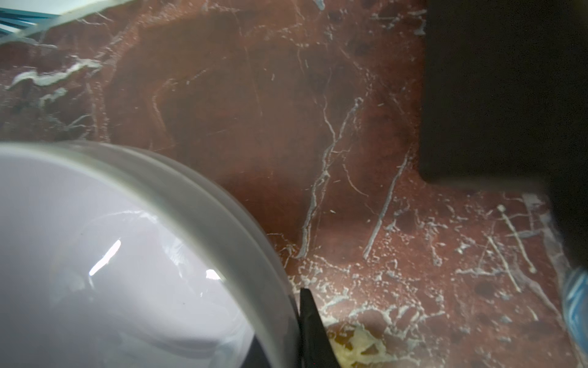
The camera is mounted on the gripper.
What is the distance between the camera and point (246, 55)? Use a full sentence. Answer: Point (246, 55) has a depth from the camera of 15.3 centimetres.
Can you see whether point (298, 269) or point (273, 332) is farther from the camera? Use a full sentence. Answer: Depth comparison of point (298, 269) and point (273, 332): the farther is point (298, 269).
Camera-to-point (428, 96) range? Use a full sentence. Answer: In this image, the depth of point (428, 96) is roughly 11.9 centimetres.
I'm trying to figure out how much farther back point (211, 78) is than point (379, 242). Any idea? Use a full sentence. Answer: The additional distance from the camera to point (211, 78), beyond point (379, 242), is 3.0 centimetres.
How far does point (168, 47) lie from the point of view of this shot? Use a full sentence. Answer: The range from the camera to point (168, 47) is 17.0 centimetres.
